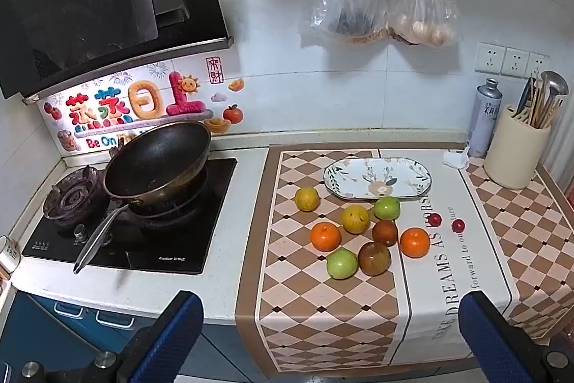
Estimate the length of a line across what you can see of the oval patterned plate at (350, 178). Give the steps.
Actual size: about 28.0 cm
Opposite edges: (323, 179), (430, 179)
Apparent size = 430 - 323 = 107 px
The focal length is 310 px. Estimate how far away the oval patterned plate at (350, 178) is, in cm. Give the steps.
Distance = focal length * actual size / apparent size = 310 * 28.0 / 107 = 81.1 cm
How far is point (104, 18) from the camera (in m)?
0.436
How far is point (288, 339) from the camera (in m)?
0.579
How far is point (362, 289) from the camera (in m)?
0.584
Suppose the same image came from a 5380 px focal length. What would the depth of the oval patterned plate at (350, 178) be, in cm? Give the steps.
Distance = focal length * actual size / apparent size = 5380 * 28.0 / 107 = 1407.9 cm
